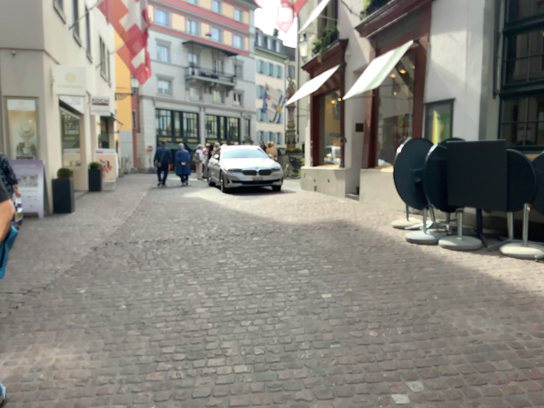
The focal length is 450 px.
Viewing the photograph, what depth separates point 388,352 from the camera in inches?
106

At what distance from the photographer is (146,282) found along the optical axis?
14.4ft

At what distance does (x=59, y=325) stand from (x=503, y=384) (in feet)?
9.78

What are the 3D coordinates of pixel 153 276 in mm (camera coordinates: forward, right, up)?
(4590, -1169, -736)

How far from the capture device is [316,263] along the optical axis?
4.76 m

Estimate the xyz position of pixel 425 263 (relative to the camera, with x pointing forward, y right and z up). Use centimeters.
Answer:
(453, 159, -60)

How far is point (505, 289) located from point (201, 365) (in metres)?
2.54

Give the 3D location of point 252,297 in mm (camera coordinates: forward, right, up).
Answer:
(3805, -124, -790)

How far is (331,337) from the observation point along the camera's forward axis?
294 cm

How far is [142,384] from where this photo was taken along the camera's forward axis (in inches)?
98.7

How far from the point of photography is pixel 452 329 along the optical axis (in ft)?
9.72

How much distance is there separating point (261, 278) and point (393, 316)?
147cm

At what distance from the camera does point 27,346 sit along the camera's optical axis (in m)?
3.04

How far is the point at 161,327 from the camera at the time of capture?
327cm

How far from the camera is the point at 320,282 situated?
13.5ft

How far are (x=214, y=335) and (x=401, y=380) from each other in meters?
1.27
